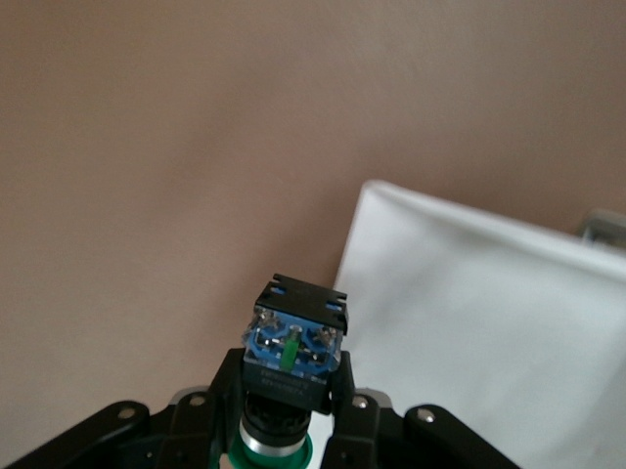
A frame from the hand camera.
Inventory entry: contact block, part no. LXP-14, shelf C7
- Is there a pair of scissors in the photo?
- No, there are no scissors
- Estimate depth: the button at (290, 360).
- 142 mm
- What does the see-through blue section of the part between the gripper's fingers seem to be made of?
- Clear plastic
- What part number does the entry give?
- LXP-14
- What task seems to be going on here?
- A gripper seems to be picking up or moving a small electrical part.
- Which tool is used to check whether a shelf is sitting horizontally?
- A spirit level
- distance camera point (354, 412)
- 111 mm
